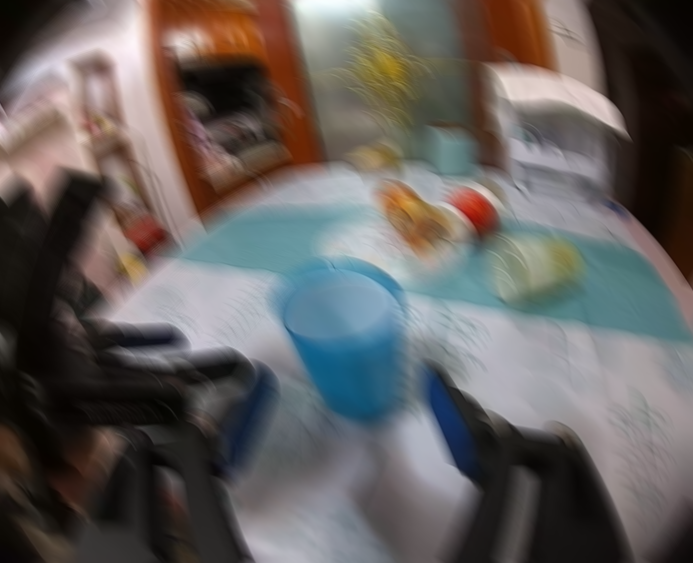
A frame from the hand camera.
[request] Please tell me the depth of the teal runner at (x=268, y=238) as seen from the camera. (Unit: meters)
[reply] 0.457
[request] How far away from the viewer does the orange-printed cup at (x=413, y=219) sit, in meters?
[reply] 0.315
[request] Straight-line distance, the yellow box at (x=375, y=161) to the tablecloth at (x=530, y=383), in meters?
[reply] 0.644
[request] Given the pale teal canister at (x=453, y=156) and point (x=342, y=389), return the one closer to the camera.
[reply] point (x=342, y=389)
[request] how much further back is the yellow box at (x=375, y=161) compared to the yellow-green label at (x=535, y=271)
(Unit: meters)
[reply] 0.440
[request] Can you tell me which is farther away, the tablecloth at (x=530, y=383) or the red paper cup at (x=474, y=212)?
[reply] red paper cup
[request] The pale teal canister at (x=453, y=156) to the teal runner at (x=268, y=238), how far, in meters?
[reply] 0.456
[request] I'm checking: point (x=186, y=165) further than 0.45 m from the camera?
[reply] Yes.
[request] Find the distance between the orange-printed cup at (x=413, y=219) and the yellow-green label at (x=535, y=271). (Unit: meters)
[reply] 0.163
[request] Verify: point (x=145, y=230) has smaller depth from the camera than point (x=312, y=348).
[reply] No.
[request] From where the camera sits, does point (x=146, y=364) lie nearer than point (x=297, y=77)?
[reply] Yes.
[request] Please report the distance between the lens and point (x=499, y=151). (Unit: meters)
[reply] 0.607
